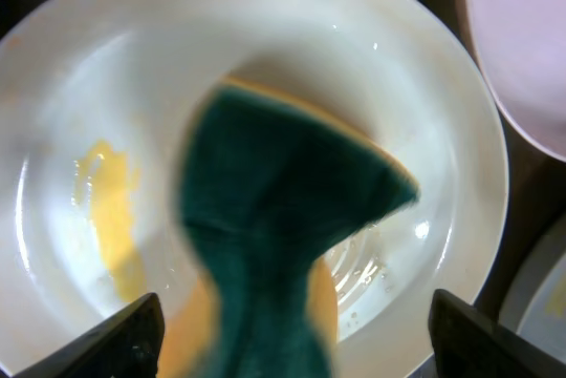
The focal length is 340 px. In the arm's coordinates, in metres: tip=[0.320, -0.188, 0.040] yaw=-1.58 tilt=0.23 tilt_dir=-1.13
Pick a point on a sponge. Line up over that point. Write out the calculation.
Sponge: pixel (287, 183)
Going straight down, the gripper lands at: (287, 285)
Offset right in the image ≈ 0.001 m
Offset up in the image ≈ 0.033 m
Image right, in the arm's axes = (cos(yaw), sin(yaw)) = (cos(-1.58), sin(-1.58)) = (-0.009, -1.000)
Image up, in the arm's axes = (-sin(yaw), cos(yaw)) = (1.000, -0.009)
Move = offset right × image right + offset up × image up = 0.001 × (-0.009, -1.000) + 0.033 × (1.000, -0.009) = (0.033, -0.001) m
New position = tip + move = (0.320, -0.188) + (0.033, -0.001) = (0.353, -0.189) m
Distance to move = √(0.033² + (-0.001)²) = 0.033 m
Lined up to begin with (within 0.02 m)? 0.033 ≥ 0.02, so no
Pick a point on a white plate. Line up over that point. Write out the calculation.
White plate: pixel (103, 68)
Going straight down, the gripper lands at: (287, 285)
Offset right in the image ≈ -0.050 m
Offset up in the image ≈ 0.063 m
Image right, in the arm's axes = (cos(yaw), sin(yaw)) = (cos(-1.58), sin(-1.58)) = (-0.009, -1.000)
Image up, in the arm's axes = (-sin(yaw), cos(yaw)) = (1.000, -0.009)
Move = offset right × image right + offset up × image up = -0.050 × (-0.009, -1.000) + 0.063 × (1.000, -0.009) = (0.063, 0.049) m
New position = tip + move = (0.320, -0.188) + (0.063, 0.049) = (0.383, -0.139) m
Distance to move = √(0.063² + 0.049²) = 0.080 m
Lined up to begin with (within 0.02 m)? 0.080 ≥ 0.02, so no
